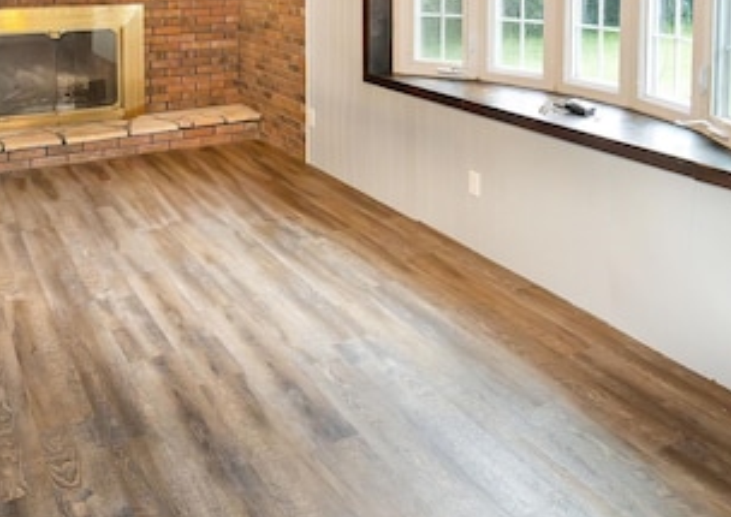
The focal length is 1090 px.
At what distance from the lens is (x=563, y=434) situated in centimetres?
330

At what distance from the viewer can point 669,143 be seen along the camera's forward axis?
13.4 feet

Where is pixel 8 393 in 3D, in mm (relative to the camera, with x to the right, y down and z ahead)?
(-1176, 445, 3635)

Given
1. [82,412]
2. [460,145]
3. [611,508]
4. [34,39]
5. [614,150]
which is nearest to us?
[611,508]

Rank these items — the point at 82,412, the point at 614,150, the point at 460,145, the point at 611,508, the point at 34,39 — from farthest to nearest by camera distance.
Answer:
the point at 34,39
the point at 460,145
the point at 614,150
the point at 82,412
the point at 611,508

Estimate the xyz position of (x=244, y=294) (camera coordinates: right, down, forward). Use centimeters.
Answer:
(-51, 15, 462)

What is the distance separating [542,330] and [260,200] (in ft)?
8.06

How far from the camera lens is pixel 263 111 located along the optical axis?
7762mm

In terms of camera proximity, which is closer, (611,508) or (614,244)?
(611,508)

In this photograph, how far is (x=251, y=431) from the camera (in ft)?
11.0

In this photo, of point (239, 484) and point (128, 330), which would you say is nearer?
point (239, 484)

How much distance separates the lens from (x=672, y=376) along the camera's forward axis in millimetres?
3748

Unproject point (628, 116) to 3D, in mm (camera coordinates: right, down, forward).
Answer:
(1135, -610, 4684)

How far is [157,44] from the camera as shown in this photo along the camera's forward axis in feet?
25.3

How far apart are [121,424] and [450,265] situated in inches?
81.6

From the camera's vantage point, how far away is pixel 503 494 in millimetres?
2941

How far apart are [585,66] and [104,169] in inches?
127

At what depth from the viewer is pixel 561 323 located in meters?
4.28

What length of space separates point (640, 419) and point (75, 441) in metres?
1.73

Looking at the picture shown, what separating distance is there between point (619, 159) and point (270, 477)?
1.91 m

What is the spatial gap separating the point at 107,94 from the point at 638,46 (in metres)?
4.07

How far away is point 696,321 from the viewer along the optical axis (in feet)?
12.4
